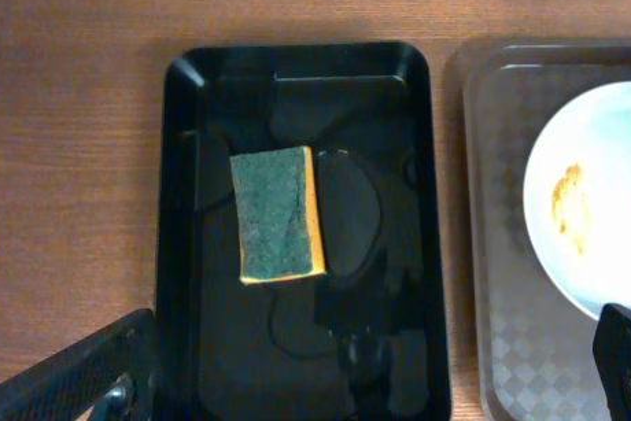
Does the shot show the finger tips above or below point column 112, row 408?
The finger tips appear above point column 112, row 408 in the shot.
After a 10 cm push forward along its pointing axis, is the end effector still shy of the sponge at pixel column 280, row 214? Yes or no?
Yes.
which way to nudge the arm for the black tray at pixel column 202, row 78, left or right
Left, no doubt.
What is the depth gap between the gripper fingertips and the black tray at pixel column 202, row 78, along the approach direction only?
Approx. 10.7 in.
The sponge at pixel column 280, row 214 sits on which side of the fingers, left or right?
Left for the sponge at pixel column 280, row 214.
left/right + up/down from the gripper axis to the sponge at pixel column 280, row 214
It's 2.7 in left and 3.4 in down in the gripper's frame.
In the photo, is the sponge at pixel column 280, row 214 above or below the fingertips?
In the photo, the sponge at pixel column 280, row 214 is above the fingertips.
